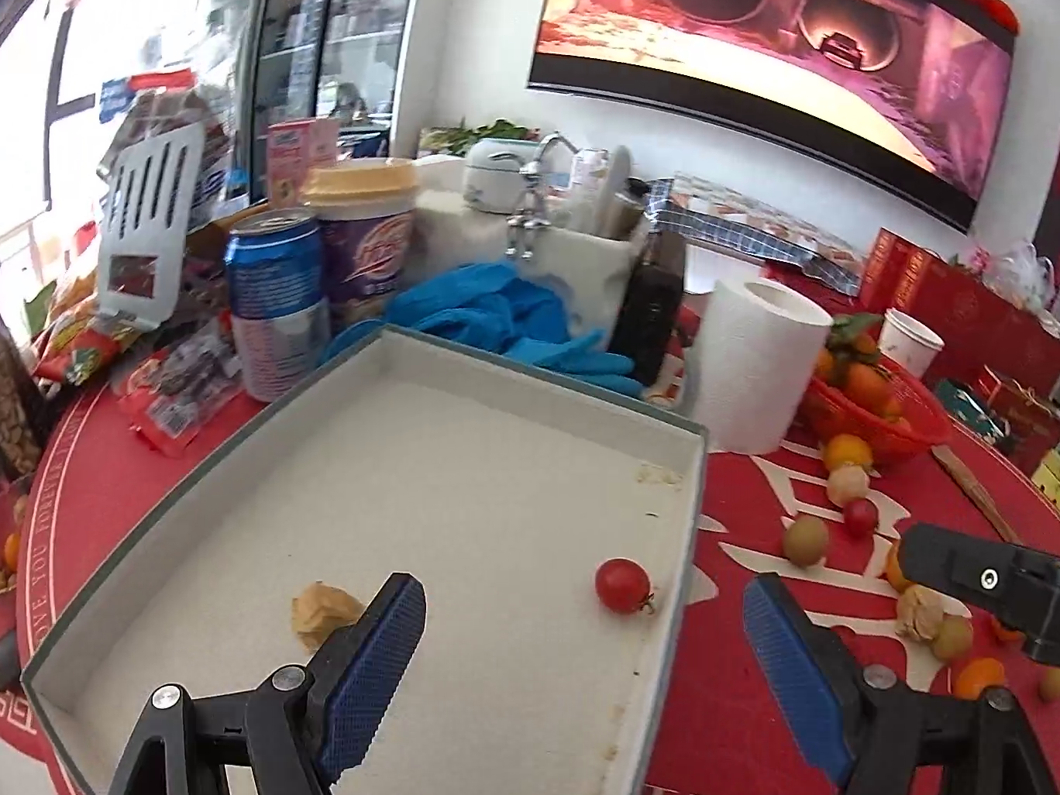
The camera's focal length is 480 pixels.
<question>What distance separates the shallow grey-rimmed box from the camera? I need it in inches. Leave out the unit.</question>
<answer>7.9</answer>
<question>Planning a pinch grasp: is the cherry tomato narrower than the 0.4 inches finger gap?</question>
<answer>no</answer>
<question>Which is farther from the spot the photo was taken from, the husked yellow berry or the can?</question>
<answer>can</answer>
